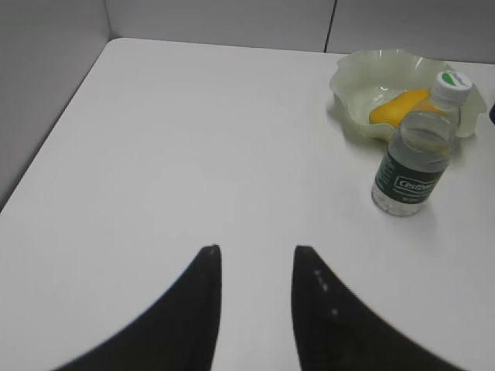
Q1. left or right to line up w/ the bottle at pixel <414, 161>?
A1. right

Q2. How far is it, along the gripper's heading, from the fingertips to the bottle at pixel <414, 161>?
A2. approx. 10.4in

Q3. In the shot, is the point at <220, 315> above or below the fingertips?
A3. below

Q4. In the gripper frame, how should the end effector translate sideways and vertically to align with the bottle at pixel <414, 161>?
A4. 6.5in right / 2.2in down

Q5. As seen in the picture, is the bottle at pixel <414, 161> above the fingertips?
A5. yes

